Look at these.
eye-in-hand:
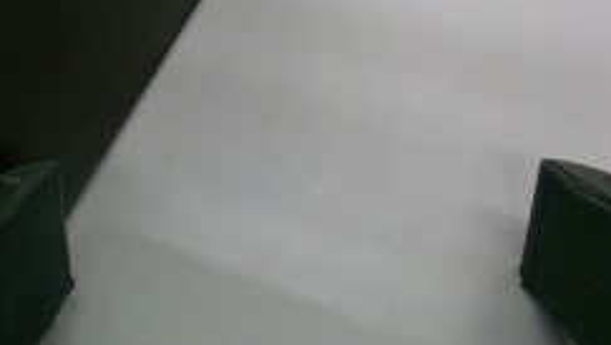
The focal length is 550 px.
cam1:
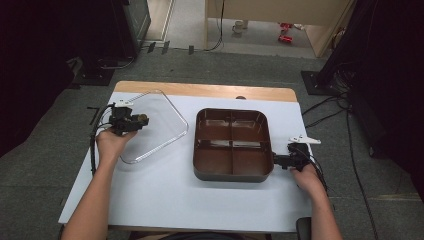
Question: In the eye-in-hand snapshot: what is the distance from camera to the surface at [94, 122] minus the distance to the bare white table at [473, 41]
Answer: -25 mm, approximately.

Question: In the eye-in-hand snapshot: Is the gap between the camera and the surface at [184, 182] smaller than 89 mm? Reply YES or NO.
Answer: NO

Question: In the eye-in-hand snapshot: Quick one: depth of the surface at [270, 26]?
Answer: It's 164 mm away.

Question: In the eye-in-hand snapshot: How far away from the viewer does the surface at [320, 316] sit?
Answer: It's 125 mm away.

